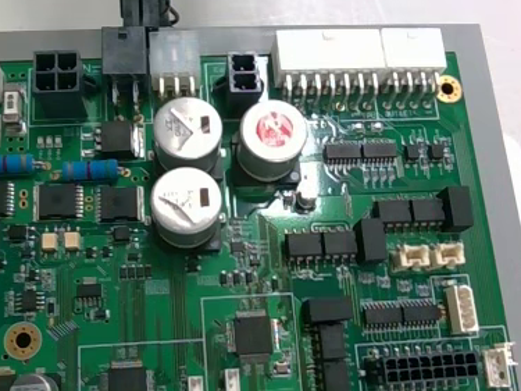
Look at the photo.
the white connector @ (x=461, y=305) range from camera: 15 centimetres.
